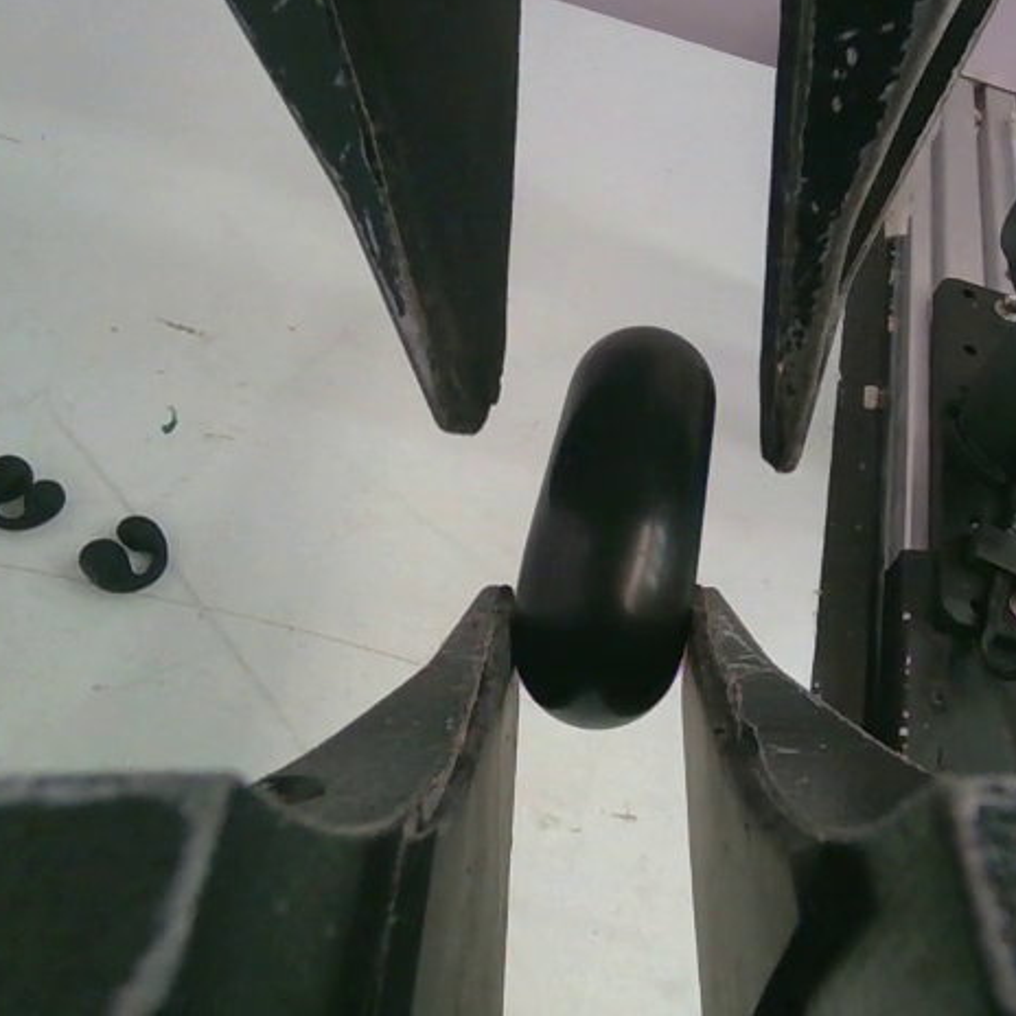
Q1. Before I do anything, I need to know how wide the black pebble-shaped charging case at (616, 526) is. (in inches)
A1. 0.9

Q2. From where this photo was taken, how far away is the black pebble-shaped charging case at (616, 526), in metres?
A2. 0.125

